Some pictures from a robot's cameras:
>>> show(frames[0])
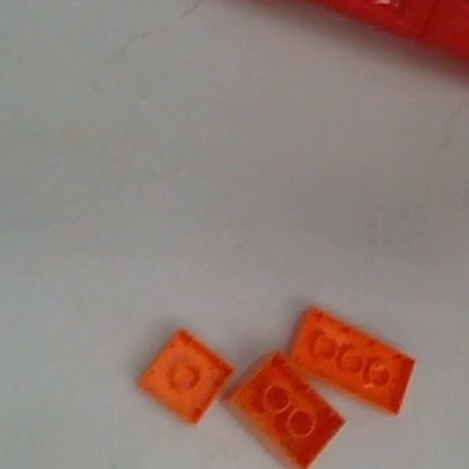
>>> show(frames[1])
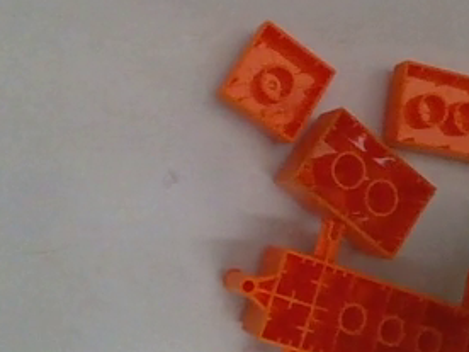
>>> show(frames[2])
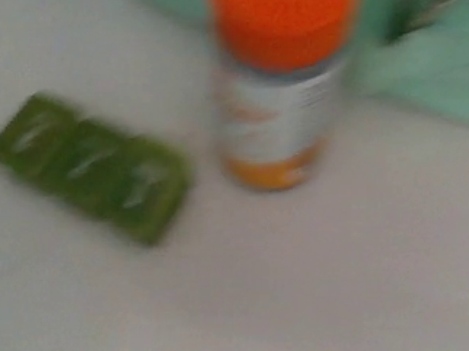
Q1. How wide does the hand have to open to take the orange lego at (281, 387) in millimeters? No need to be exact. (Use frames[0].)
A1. Best guess: 34 mm.

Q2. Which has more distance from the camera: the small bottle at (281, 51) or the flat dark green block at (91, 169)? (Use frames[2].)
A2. Farther: the flat dark green block

